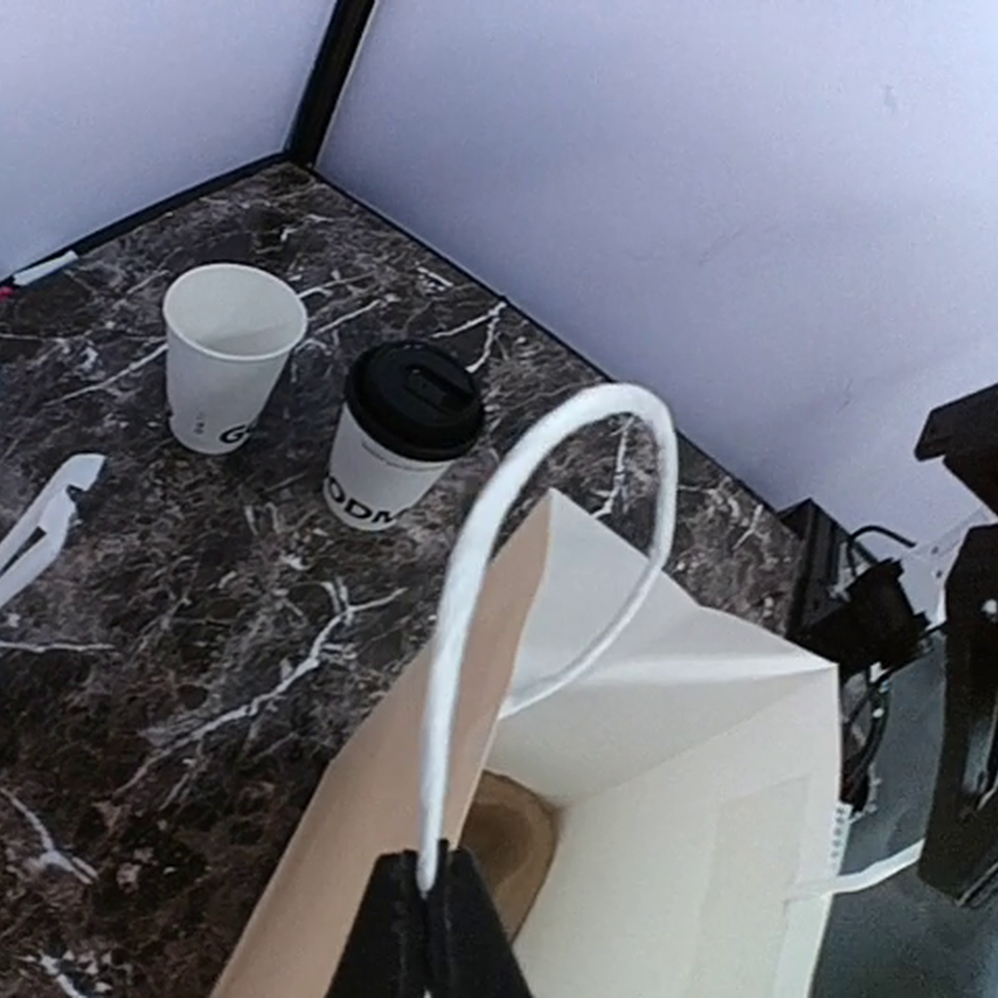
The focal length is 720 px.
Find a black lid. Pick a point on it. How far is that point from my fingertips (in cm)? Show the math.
Where the fingertips would meet: at (428, 880), depth ≈ 9.2 cm
Black lid: at (412, 396), depth ≈ 41.3 cm
Ahead = object depth - fingertip depth = 41.3 - 9.2 = 32.1 cm
Right of the fingertips ≈ -0.2 cm
Down from the fingertips ≈ -11.6 cm
Straight-line distance = √(ahead² + right² + down²) = √(32.1² + (-0.2)² + (-11.6)²) = 34.1 cm
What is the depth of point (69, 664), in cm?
37.1
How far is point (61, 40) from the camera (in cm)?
40.4
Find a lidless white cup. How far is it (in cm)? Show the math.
Position in the image: (235, 321)
Edges: (172, 429), (259, 270)
Size in pixels = √((259 - 172)² + (429 - 270)²) = 181 px
Actual size ≈ 12.1 cm
Distance from the camera = focal length · actual size / size in pixels = 720 · 12.1 / 181 = 48.1 cm
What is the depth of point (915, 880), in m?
0.487
